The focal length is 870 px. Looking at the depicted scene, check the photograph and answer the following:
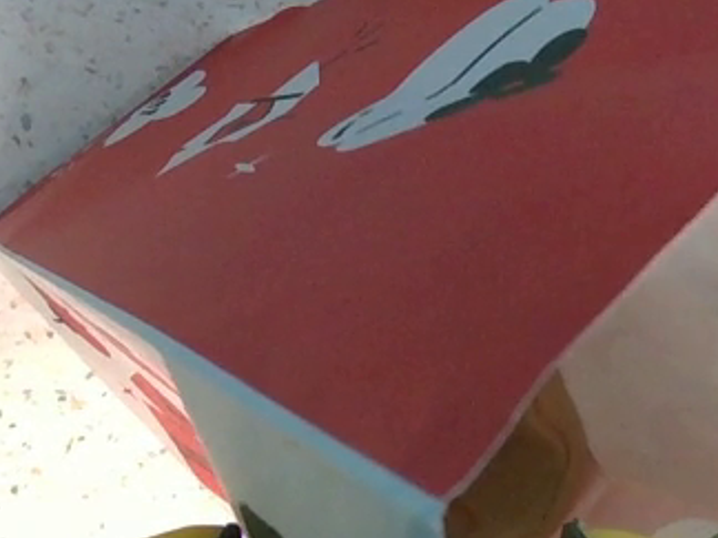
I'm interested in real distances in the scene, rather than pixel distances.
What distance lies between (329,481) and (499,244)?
24 mm

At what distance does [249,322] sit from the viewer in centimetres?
8.6

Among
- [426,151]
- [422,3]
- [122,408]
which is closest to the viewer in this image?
[426,151]

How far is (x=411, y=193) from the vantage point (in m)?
0.090

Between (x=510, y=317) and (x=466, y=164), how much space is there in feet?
0.098

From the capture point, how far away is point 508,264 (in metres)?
0.068

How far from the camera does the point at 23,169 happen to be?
0.278 meters

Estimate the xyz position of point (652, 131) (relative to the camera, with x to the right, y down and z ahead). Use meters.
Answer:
(0.025, -0.012, 0.072)

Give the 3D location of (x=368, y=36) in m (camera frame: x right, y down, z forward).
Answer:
(0.002, -0.044, 0.161)

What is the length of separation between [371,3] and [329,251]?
0.110 metres

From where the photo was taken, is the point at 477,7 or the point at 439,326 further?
the point at 477,7

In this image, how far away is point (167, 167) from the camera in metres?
0.172

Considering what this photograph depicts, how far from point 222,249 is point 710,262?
0.138 meters

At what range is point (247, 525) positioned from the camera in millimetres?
91

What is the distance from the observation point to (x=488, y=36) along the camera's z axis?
118mm

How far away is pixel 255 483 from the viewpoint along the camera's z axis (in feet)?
0.269

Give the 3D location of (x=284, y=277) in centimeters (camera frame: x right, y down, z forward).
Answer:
(-0.8, 0.1, 9.0)

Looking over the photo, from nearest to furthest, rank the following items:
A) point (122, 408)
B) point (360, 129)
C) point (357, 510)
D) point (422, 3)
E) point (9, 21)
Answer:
point (357, 510)
point (360, 129)
point (422, 3)
point (9, 21)
point (122, 408)

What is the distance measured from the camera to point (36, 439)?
0.938ft

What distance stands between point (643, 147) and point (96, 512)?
0.268 meters

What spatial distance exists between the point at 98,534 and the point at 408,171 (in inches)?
9.62

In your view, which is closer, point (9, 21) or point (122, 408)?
point (9, 21)

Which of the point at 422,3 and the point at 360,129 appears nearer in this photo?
the point at 360,129
